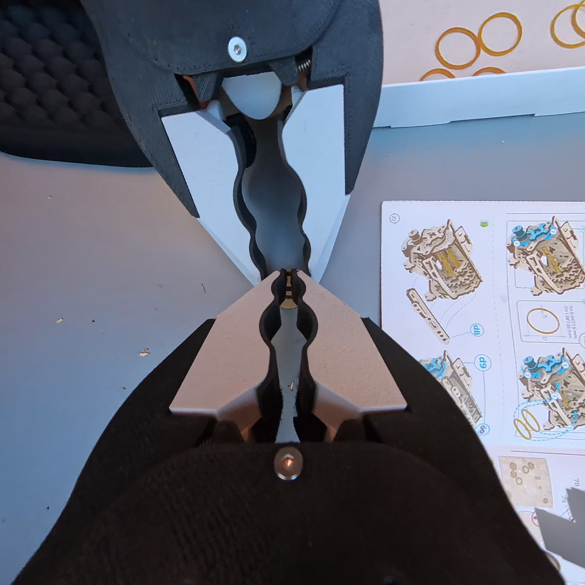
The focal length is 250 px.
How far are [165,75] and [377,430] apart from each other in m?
0.129

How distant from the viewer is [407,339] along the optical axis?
159 millimetres

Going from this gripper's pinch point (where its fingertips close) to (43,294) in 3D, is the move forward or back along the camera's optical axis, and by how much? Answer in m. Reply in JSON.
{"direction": "forward", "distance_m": 0.022}

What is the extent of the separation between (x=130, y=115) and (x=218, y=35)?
0.043 m

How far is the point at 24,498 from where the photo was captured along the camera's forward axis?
171 mm

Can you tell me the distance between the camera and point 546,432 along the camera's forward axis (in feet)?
0.491

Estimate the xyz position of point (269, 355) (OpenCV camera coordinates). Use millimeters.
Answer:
(-7, 20, 80)

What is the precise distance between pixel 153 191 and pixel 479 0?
0.255 meters

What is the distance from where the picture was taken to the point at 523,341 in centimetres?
15.4

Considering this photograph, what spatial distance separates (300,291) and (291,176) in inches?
3.69

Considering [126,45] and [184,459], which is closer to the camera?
[184,459]

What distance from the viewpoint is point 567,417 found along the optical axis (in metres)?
0.149

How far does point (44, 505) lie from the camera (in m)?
0.170

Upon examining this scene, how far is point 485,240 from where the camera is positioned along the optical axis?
15.9 centimetres

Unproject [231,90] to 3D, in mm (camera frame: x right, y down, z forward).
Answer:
(-26, -86, 105)

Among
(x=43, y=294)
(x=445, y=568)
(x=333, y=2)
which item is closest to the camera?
(x=445, y=568)

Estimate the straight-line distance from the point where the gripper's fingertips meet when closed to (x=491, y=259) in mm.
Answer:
131

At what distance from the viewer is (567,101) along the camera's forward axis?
0.149 meters

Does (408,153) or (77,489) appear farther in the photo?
(408,153)

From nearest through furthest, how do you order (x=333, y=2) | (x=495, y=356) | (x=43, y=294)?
1. (x=333, y=2)
2. (x=495, y=356)
3. (x=43, y=294)

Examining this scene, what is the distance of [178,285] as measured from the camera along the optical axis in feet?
0.560

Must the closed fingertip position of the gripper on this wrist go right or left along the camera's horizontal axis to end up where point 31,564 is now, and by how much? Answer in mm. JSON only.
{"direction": "left", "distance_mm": 42}

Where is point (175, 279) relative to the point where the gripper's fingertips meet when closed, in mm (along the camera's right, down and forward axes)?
(-80, 4, 18)

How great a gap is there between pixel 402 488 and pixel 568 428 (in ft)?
0.605

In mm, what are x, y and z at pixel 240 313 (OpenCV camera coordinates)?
(-21, 8, 99)

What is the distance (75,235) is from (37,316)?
64mm

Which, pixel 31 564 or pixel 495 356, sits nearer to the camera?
pixel 31 564
